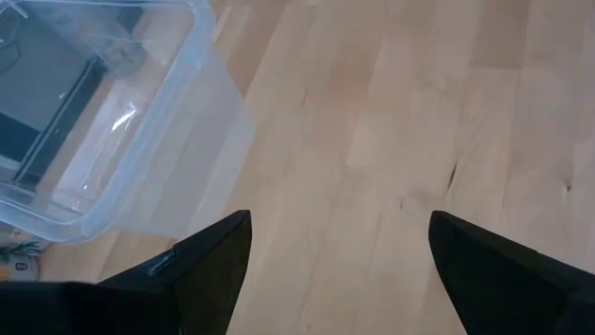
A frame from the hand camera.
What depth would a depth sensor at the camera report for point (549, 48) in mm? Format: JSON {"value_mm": 298}
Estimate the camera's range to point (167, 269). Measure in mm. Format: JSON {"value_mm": 64}
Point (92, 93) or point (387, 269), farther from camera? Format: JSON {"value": "point (92, 93)"}
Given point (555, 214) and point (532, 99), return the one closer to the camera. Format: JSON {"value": "point (555, 214)"}
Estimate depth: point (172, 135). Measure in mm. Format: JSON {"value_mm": 245}
